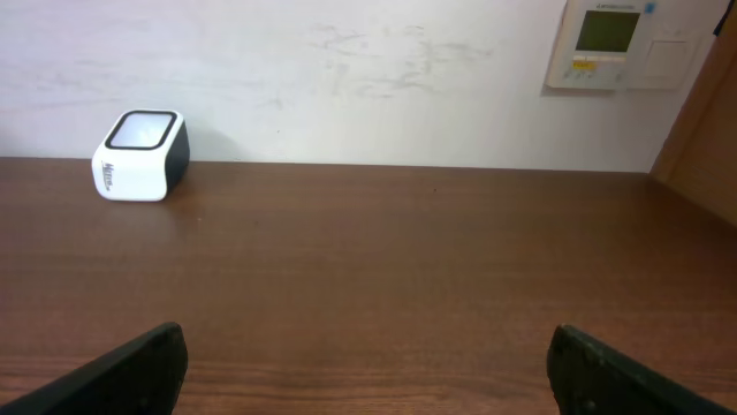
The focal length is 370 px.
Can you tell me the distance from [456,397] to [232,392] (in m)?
0.162

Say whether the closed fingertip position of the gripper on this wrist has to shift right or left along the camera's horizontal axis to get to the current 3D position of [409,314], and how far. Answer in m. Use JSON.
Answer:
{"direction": "right", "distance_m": 0.040}

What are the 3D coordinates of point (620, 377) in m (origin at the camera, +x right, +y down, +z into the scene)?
(0.048, 0.032, 0.069)

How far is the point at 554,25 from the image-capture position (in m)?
0.538

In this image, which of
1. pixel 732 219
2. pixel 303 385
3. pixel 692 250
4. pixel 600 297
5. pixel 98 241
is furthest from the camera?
pixel 732 219

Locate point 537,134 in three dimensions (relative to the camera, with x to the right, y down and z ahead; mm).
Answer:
(287, -120, 622)

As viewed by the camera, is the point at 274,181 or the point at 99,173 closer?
the point at 99,173

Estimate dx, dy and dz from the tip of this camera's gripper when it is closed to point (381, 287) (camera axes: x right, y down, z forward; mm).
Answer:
(17, 46, 276)

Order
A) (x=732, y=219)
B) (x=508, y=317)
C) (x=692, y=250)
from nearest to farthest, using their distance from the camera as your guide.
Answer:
(x=508, y=317) < (x=692, y=250) < (x=732, y=219)

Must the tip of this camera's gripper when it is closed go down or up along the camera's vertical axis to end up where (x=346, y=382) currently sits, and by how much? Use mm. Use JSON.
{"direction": "down", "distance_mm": 96}

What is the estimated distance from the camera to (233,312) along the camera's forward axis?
0.330m

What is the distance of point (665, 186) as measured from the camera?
2.071 ft

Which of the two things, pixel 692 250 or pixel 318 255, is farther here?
pixel 692 250

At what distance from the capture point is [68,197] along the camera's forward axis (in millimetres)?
490

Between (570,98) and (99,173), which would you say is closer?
(99,173)

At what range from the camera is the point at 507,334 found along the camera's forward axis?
32.5 centimetres

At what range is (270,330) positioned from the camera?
0.315m

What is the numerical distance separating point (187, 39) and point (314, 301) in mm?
428

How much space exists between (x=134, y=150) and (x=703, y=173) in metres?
0.828

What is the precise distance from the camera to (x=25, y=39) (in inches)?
20.51

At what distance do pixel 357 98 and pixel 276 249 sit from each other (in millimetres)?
284

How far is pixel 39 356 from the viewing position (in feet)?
0.923

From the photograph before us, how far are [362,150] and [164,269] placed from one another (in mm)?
353

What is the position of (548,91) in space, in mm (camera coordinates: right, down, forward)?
(289, -180, 586)

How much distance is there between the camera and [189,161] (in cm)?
58.4

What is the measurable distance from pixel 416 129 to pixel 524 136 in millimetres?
184

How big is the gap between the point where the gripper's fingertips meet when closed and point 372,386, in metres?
0.205
